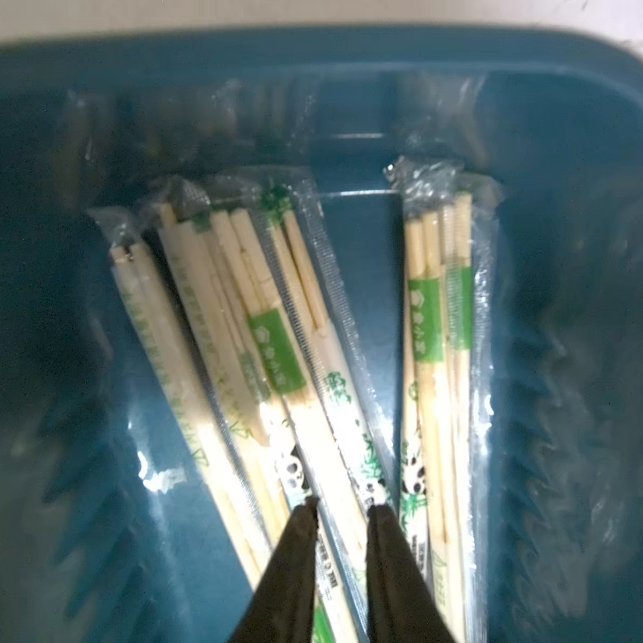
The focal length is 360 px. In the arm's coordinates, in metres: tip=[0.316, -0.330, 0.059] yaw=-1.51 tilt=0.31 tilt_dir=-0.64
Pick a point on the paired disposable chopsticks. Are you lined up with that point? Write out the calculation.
Paired disposable chopsticks: at (303, 422)
Where the gripper would land: (324, 444)
Gap right in the image ≈ -0.007 m
Gap up in the image ≈ 0.008 m
Image right, in the arm's axes = (cos(yaw), sin(yaw)) = (cos(-1.51), sin(-1.51)) = (0.061, -0.998)
Image up, in the arm's axes = (-sin(yaw), cos(yaw)) = (0.998, 0.061)
Move = gap right × image right + gap up × image up = -0.007 × (0.061, -0.998) + 0.008 × (0.998, 0.061) = (0.008, 0.007) m
Goal = tip + move = (0.316, -0.330) + (0.008, 0.007) = (0.324, -0.323) m
Distance to move = √(0.008² + 0.007²) = 0.011 m
Lined up (within 0.02 m)? 0.011 < 0.02, so yes
